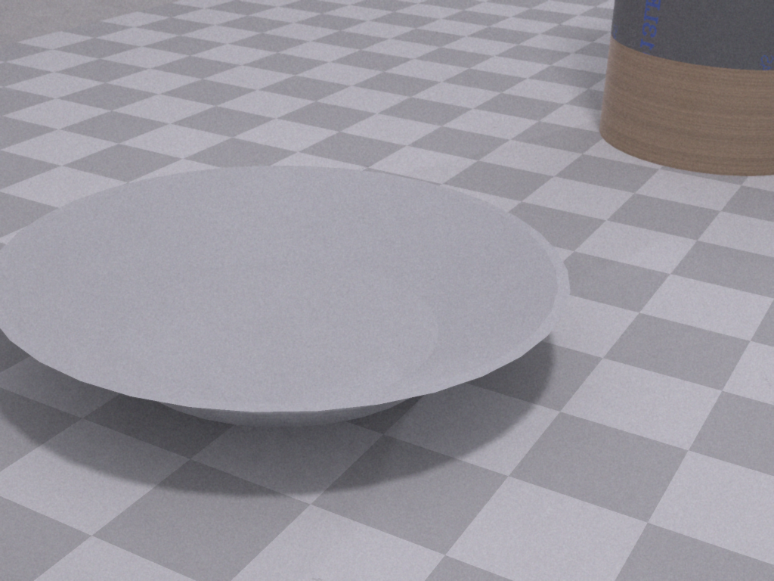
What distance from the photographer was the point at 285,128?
0.45m

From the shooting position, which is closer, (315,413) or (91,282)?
(315,413)

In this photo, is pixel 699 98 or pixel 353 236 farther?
pixel 699 98

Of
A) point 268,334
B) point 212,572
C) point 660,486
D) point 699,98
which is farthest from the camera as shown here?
point 699,98

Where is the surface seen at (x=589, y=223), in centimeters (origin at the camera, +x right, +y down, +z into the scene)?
(6.7, -2.2, 37.1)

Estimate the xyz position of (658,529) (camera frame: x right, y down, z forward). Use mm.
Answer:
(54, 48, 225)

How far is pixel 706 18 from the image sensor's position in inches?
15.68

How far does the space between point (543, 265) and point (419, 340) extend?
0.04 metres

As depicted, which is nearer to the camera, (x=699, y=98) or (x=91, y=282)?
(x=91, y=282)

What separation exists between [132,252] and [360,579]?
0.451 ft

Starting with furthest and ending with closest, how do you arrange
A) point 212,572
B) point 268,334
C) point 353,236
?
point 353,236 → point 268,334 → point 212,572

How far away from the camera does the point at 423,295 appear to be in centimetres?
30.7

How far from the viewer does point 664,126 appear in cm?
42.1

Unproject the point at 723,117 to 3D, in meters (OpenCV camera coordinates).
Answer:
(0.123, -0.063, 0.410)

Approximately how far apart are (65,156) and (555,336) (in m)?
0.21

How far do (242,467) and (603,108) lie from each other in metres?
0.27

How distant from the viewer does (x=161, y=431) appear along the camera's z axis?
0.25m

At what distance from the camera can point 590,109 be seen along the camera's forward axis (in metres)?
0.49

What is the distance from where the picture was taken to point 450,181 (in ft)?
1.32

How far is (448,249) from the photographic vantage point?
12.46 inches

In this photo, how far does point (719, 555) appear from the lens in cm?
21.8

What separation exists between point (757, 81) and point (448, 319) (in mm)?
181

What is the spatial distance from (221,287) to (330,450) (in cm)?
7.9
